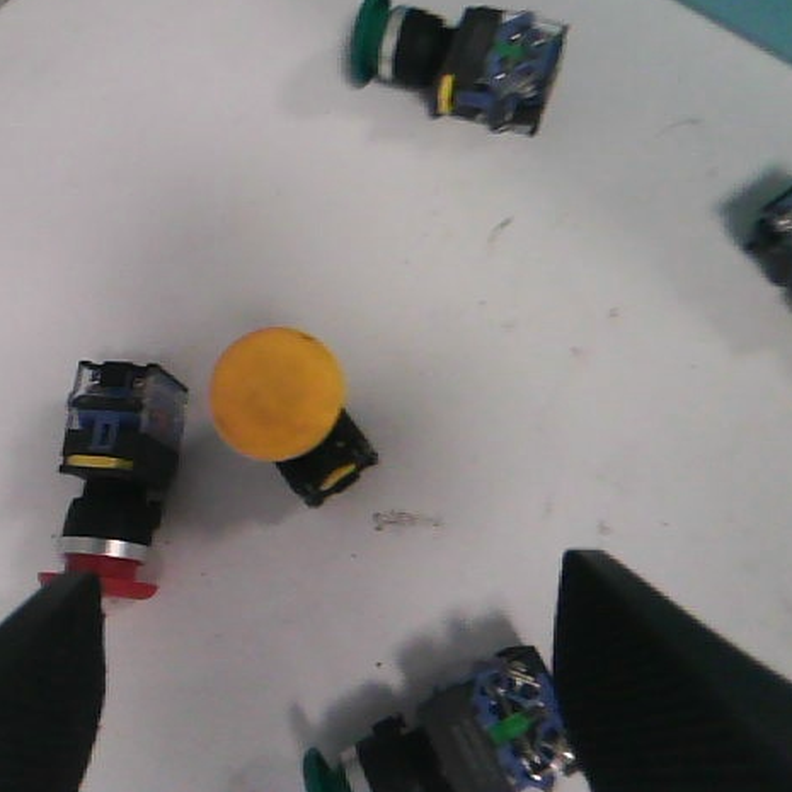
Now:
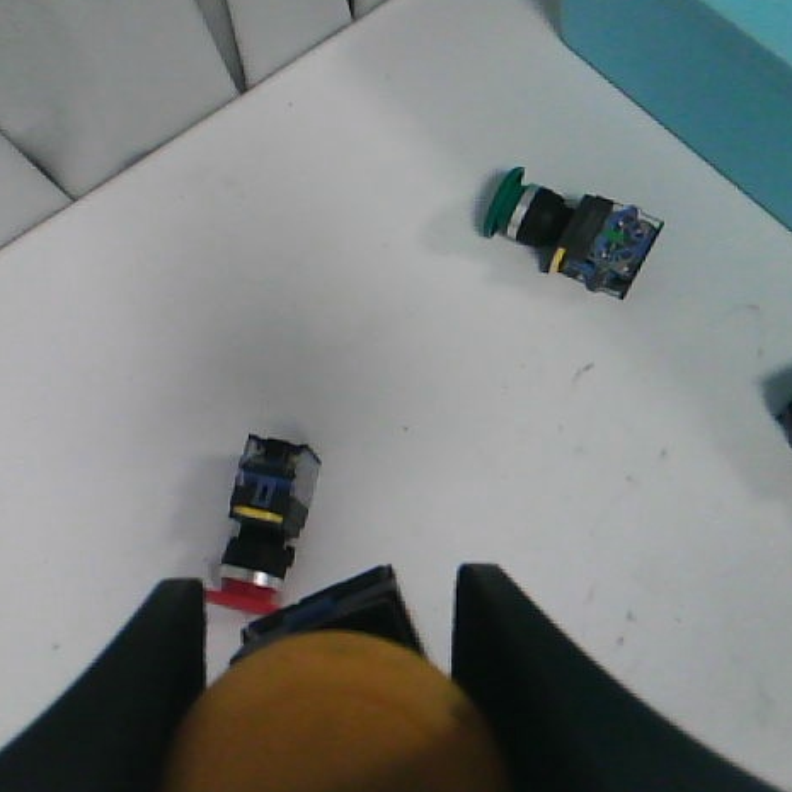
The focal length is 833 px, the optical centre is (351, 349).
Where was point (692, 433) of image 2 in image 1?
[644, 283]
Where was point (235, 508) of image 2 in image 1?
[69, 459]
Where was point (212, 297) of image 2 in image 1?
[33, 211]
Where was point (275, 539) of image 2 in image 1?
[129, 493]
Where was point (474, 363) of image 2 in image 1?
[366, 242]
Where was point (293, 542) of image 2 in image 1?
[159, 495]
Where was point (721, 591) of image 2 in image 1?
[706, 472]
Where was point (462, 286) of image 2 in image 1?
[341, 152]
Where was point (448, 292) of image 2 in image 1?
[325, 160]
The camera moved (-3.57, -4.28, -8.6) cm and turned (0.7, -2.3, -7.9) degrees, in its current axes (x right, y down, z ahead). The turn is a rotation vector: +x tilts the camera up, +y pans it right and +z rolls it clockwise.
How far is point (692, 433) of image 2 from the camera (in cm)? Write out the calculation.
In image 1: (644, 283)
Lens distortion: small
With the camera's turn undone = (644, 283) rotated by (-0.7, 2.3, 7.9) degrees = (688, 336)
Disparity in y = 336 - 433 = -97 px
Pixels from centre = 336 - 349 = -13 px
Depth = (focal length × move down - pixels from centre × move ahead) / disparity = (833 × (-4.28) - (-13) × (-8.6)) / (-97) = (-3565.24 - 111.8) / (-97) = -3677.04 / (-97) = 37.9 cm
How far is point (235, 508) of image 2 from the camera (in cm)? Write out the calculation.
In image 1: (69, 459)
Lens distortion: small
With the camera's turn undone = (69, 459) rotated by (-0.7, 2.3, 7.9) degrees = (92, 431)
Disparity in x = 92 - 235 = -143 px
Pixels from centre = 92 - 351 = -259 px
Depth = (focal length × move right - pixels from centre × move ahead) / disparity = (833 × (-3.57) - (-259) × (-8.6)) / (-143) = (-2973.81 - 2227.4) / (-143) = -5201.21 / (-143) = 36.4 cm
